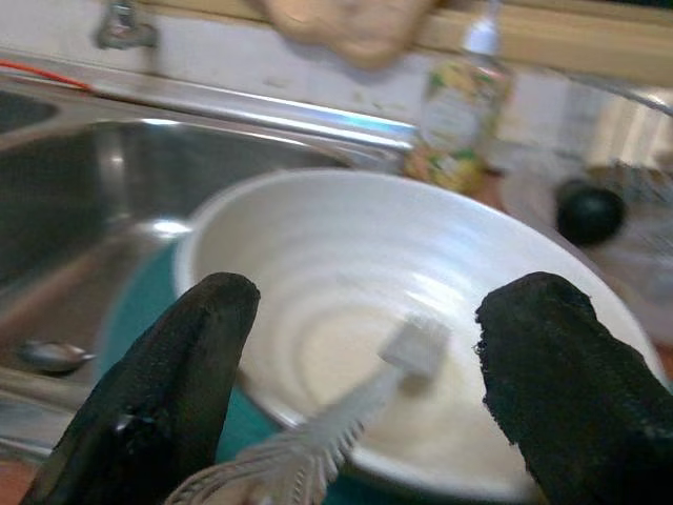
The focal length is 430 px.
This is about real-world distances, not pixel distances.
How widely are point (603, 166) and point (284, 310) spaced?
36.7cm

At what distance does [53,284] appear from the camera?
1.478 ft

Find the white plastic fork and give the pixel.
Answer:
(347, 422)

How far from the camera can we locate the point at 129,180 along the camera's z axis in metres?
0.515

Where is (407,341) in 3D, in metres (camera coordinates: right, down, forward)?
(0.032, 0.041, 0.186)

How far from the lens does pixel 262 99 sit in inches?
21.62

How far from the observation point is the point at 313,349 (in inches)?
7.23

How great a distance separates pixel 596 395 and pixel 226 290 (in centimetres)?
7.0

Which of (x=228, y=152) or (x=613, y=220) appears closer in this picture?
(x=613, y=220)

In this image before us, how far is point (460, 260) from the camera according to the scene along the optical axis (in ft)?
0.688

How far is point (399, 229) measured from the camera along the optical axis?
0.218 meters

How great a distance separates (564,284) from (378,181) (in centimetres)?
13.9

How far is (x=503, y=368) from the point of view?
0.282 ft

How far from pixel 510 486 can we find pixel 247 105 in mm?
530

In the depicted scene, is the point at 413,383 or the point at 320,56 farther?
the point at 320,56

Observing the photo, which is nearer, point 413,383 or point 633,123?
point 413,383

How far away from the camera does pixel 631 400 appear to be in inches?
2.37

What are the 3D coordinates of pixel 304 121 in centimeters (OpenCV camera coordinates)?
(-3.8, -15.8, 52.6)
